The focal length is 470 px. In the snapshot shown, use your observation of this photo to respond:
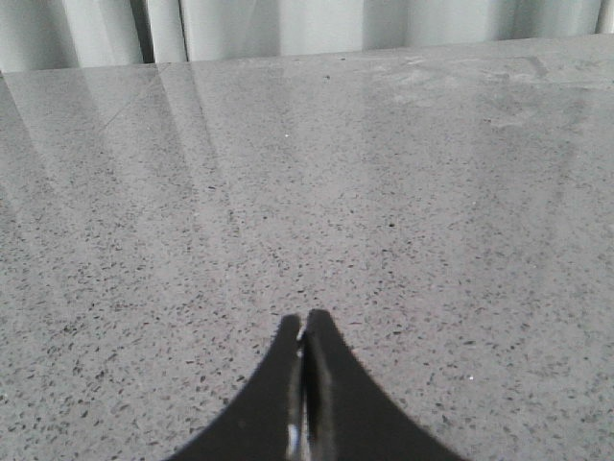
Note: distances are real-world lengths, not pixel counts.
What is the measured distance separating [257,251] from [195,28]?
0.45 meters

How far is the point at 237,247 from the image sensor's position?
259 mm

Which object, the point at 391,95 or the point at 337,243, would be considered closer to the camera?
the point at 337,243

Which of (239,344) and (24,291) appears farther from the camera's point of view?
(24,291)

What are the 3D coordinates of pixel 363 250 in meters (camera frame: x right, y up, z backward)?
(0.031, -0.016, -0.249)

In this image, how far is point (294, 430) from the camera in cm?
6.8

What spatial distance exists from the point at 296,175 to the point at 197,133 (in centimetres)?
12.4

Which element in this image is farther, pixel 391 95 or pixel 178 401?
pixel 391 95

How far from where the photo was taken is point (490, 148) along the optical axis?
341 mm

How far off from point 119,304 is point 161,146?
0.633 feet

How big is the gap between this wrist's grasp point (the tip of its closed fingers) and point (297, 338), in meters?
0.02

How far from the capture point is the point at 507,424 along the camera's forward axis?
0.529ft

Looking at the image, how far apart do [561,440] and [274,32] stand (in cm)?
56.6

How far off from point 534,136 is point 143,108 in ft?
1.17

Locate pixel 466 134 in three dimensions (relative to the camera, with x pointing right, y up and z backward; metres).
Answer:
(0.125, 0.065, -0.364)

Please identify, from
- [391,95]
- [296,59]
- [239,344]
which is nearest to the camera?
[239,344]

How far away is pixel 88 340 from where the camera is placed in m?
0.21

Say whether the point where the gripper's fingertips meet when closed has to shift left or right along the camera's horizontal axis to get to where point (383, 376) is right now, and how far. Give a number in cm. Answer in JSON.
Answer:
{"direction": "right", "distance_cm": 2.7}

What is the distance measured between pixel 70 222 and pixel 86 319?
0.10 m

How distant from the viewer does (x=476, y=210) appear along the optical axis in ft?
0.90

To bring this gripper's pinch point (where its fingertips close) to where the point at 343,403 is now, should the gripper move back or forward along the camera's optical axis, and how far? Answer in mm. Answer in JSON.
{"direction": "back", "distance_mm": 42}

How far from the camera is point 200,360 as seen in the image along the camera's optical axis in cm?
19.4

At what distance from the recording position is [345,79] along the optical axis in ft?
1.68

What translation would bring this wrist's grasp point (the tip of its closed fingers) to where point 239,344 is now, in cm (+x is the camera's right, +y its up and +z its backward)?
(-3.0, -2.1, -8.3)

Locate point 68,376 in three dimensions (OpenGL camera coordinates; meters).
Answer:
(-0.095, -0.063, -0.192)

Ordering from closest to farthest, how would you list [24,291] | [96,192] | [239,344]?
[239,344]
[24,291]
[96,192]

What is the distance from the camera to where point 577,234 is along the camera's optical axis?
0.25m
